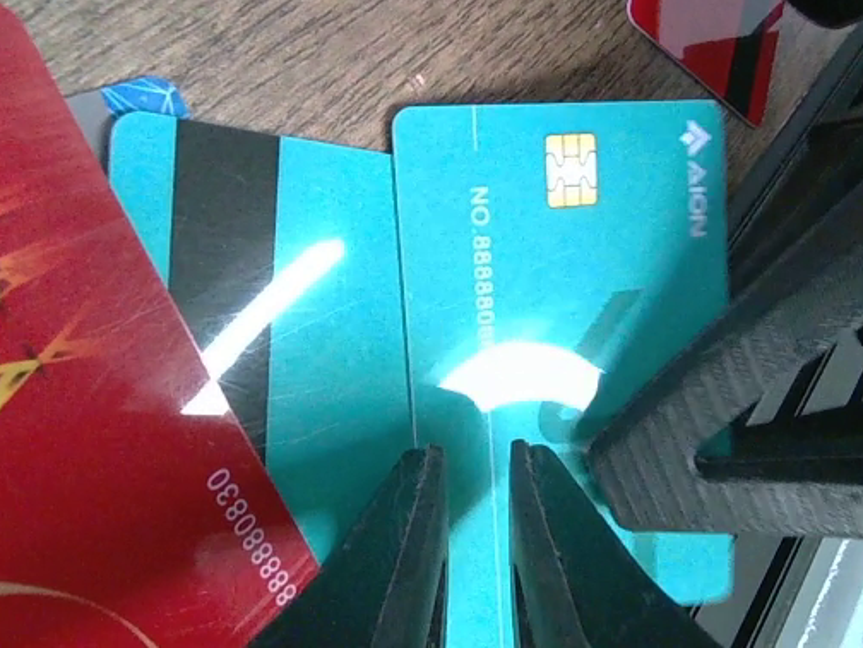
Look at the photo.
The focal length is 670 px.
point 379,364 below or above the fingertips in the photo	Above.
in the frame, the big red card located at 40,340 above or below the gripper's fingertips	Above.
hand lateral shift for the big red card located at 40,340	4.3 centimeters to the left.
